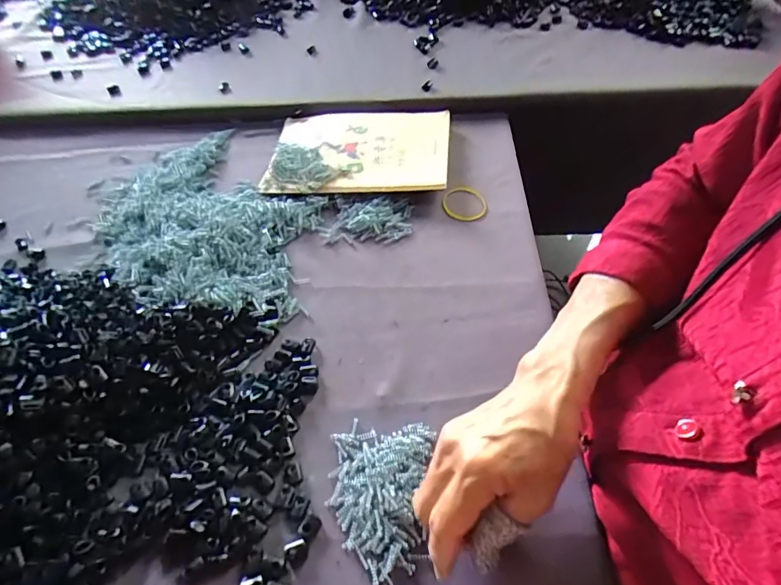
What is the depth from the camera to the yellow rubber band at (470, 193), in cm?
48.5
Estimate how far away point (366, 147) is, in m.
0.532
